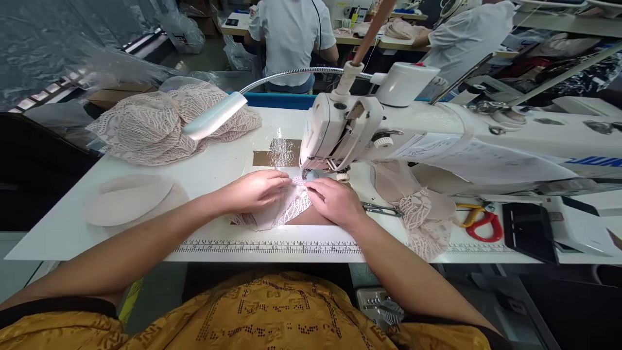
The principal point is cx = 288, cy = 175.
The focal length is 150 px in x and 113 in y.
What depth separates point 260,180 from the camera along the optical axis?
0.245 metres

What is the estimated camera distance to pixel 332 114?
147 millimetres

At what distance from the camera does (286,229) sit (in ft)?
0.907

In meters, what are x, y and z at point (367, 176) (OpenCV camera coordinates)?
(0.188, 0.002, 0.361)

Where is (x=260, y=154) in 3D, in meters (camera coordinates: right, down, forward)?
(-0.069, -0.067, 0.376)

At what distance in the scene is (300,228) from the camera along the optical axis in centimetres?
28.2

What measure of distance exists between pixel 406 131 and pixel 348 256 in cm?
26.3

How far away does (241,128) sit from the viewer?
1.258ft

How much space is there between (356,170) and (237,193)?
288mm

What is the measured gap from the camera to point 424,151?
17.5cm

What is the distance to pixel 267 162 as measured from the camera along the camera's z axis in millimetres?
365

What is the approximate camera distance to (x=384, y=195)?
328 millimetres

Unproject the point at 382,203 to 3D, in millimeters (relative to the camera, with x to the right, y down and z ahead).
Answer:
(204, 80, 325)

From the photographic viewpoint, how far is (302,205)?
306mm

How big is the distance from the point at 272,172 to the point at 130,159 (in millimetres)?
299

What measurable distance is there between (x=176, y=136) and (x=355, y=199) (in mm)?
387

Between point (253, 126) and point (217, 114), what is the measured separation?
0.951 ft
